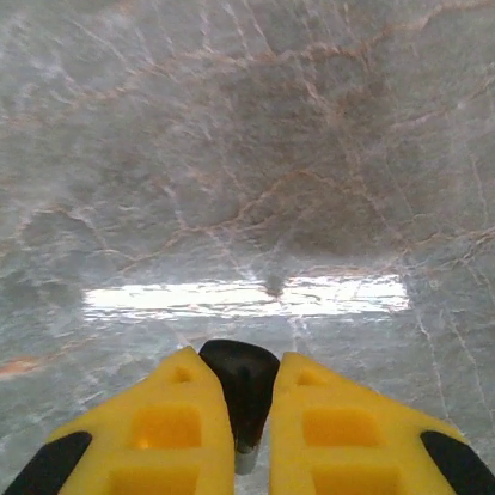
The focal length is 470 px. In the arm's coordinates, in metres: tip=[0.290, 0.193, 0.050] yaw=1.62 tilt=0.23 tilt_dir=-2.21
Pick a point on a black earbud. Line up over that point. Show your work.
Black earbud: pixel (246, 401)
Going straight down, the gripper lands at: (277, 298)
Gap right in the image: about 0.000 m
Gap up in the image: about 0.001 m
Image right, in the arm's axes = (cos(yaw), sin(yaw)) = (cos(1.62), sin(1.62)) = (-0.049, 0.999)
Image up, in the arm's axes = (-sin(yaw), cos(yaw)) = (-0.999, -0.049)
Move = gap right * image right + gap up * image up = 0.000 * (-0.049, 0.999) + 0.001 * (-0.999, -0.049) = (-0.001, 0.000) m
Target = tip + move = (0.290, 0.193) + (-0.001, 0.000) = (0.289, 0.193) m
Length of the move = sqrt((-0.001)^2 + 0.000^2) = 0.001 m
Lined up already (within 0.02 m)? 0.001 < 0.02, so yes
